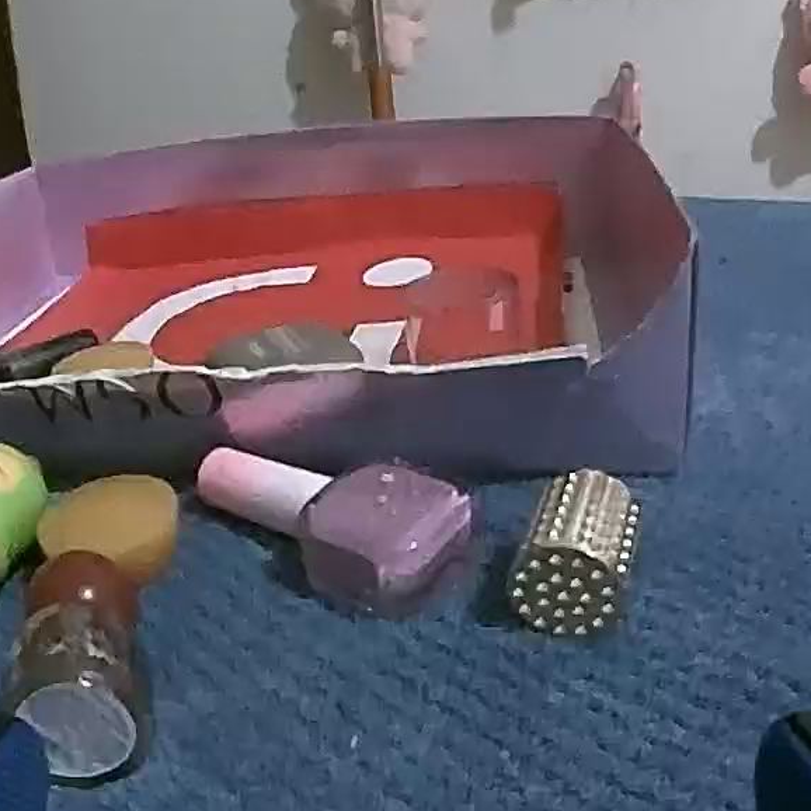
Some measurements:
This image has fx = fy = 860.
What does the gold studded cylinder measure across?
Best guess: 23 millimetres.

